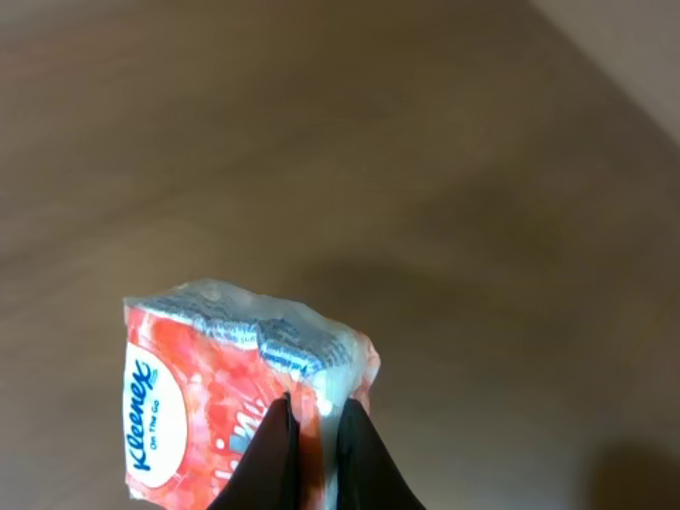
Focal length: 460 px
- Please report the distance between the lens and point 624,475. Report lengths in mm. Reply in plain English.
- The depth of point 624,475 is 231 mm.
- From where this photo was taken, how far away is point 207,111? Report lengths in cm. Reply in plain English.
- The camera sees point 207,111 at a depth of 25.6 cm.
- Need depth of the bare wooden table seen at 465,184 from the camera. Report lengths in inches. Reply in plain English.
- The bare wooden table seen at 465,184 sits 11.1 in from the camera.
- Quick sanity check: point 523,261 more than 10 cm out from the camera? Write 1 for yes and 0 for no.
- 1
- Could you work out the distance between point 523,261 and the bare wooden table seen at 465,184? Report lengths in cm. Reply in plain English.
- In the real scene, point 523,261 and the bare wooden table seen at 465,184 are separated by 5.6 cm, point to point.
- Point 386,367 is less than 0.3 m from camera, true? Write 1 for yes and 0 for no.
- 1
